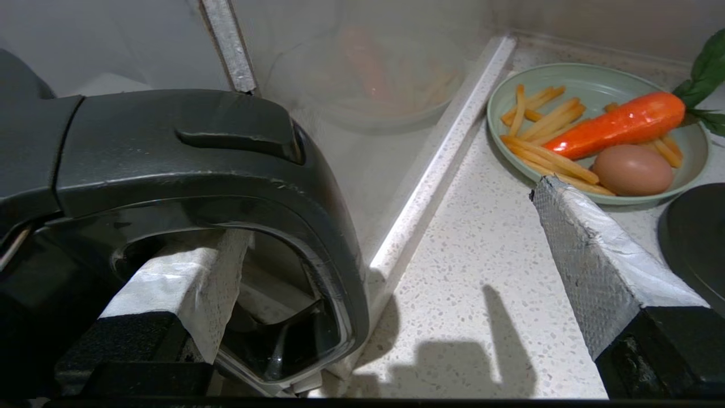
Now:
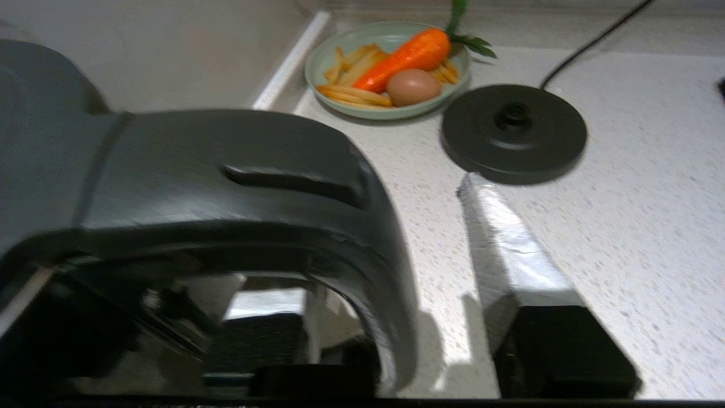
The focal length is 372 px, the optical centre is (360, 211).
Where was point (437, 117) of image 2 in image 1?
[653, 211]
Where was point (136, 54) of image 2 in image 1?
[372, 111]
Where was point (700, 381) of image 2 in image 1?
out of view
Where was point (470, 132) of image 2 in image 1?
[711, 252]
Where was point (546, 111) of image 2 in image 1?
out of view
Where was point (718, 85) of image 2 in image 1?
out of view
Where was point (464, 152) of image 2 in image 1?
[702, 279]
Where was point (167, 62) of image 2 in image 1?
[392, 115]
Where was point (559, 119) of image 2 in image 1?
out of view
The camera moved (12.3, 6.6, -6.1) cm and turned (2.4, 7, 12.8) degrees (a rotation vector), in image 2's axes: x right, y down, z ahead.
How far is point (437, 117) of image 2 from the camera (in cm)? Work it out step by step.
In image 1: (653, 211)
Lens distortion: small
Without the rotation = (653, 211) rotated by (-2.4, -7, -12.8) degrees = (580, 171)
Parallax in x = 580 - 437 = 143 px
Pixels from centre = 580 - 360 = 220 px
Depth = (focal length * move right - pixels from centre * move ahead) / parallax = (372 * 12.3 - 220 * (-6.1)) / 143 = (4575.6 - (-1342)) / 143 = 5917.6 / 143 = 41.4 cm
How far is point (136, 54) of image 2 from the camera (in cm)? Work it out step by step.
In image 1: (372, 111)
Lens distortion: small
Without the rotation = (372, 111) rotated by (-2.4, -7, -12.8) degrees = (306, 132)
Parallax in x = 306 - 136 = 170 px
Pixels from centre = 306 - 360 = -54 px
Depth = (focal length * move right - pixels from centre * move ahead) / parallax = (372 * 12.3 - (-54) * (-6.1)) / 170 = (4575.6 - 329.4) / 170 = 4246.2 / 170 = 25.0 cm
